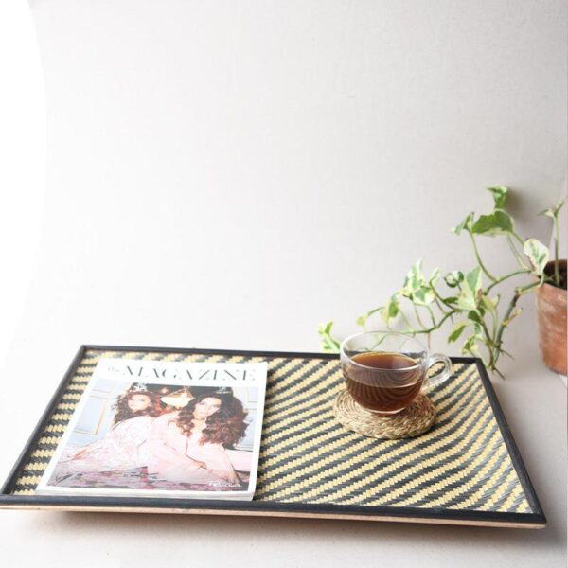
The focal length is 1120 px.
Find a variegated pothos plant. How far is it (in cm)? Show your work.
Position in the image: (466, 289)
Opposite edges: (324, 349), (557, 236)
Size in pixels = sqrt((557 - 324)**2 + (349 - 236)**2) = 259 px
True size ~ 28.4 cm
Distance = focal length * true size / size in pixels = 1120 * 28.4 / 259 = 122.8 cm
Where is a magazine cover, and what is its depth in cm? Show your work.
Position in the image: (162, 431)
Opposite edges: (54, 455), (262, 412)
Size in pixels = sqrt((262 - 54)**2 + (455 - 412)**2) = 212 px
True size ~ 20.7 cm
Distance = focal length * true size / size in pixels = 1120 * 20.7 / 212 = 109.4 cm
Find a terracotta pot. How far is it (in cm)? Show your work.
Position in the image: (552, 323)
Opposite edges: (550, 262), (554, 370)
Size in pixels = sqrt((554 - 550)**2 + (370 - 262)**2) = 108 px
True size ~ 11.6 cm
Distance = focal length * true size / size in pixels = 1120 * 11.6 / 108 = 120.3 cm
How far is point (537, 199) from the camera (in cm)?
123.4
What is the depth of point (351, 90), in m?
1.200
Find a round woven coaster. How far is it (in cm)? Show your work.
Position in the image: (386, 423)
Opposite edges: (335, 416), (434, 421)
Size in pixels = sqrt((434 - 335)**2 + (421 - 416)**2) = 99 px
True size ~ 9.9 cm
Distance = focal length * true size / size in pixels = 1120 * 9.9 / 99 = 112.0 cm
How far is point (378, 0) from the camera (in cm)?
116.7
